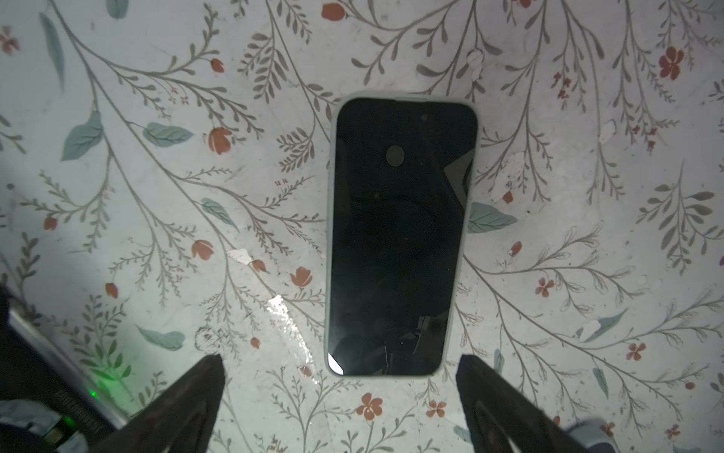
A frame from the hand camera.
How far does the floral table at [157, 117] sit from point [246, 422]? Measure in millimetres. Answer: 177 mm
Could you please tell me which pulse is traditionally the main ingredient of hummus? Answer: Chickpeas
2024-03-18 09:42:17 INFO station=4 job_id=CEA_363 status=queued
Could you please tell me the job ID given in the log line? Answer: The job ID is CEA_363.
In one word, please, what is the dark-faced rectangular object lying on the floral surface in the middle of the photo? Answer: Phone
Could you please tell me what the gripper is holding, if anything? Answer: The gripper isn't holding anything.
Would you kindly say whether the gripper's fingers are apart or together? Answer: Apart, so it's open.
